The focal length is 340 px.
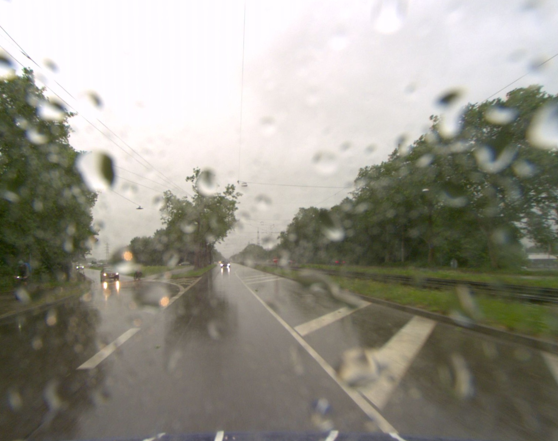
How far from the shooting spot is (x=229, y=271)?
7093 cm

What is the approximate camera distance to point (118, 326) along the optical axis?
807 centimetres

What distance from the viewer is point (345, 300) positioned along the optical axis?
14.5 m

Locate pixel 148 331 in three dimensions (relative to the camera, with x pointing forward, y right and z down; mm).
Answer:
(7458, -3168, 2661)

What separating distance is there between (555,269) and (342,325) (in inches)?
1538

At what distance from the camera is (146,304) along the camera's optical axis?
1236 centimetres

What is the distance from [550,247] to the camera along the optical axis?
37.8 m

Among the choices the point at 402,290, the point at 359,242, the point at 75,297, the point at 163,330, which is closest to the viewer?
the point at 163,330

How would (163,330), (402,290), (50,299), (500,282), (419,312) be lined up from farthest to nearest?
(500,282)
(50,299)
(402,290)
(419,312)
(163,330)

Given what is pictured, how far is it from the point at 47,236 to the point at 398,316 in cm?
2579

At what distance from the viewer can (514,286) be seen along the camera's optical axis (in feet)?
57.3

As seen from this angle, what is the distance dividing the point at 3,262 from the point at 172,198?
21442mm

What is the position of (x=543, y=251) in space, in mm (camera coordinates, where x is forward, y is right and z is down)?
(43677, 28839, 3845)

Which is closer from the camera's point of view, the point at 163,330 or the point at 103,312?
the point at 163,330

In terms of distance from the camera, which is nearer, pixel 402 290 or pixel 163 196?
pixel 402 290

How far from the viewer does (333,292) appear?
15258 millimetres

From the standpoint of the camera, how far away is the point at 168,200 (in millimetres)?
40249

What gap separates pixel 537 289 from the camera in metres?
16.1

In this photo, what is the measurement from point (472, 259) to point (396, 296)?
8460 cm

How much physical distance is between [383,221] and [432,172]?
640 inches

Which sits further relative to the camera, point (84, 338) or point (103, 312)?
point (103, 312)

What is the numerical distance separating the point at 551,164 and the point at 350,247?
4241 cm

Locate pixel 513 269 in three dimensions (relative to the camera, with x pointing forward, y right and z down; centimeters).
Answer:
(4041, 2415, 549)
